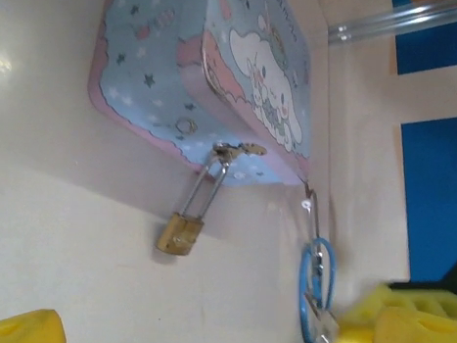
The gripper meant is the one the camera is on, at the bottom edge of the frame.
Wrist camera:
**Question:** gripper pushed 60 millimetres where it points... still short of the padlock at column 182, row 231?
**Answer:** Yep

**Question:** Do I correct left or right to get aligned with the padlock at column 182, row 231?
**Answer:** left

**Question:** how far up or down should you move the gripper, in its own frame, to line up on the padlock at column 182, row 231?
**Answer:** 63 millimetres down

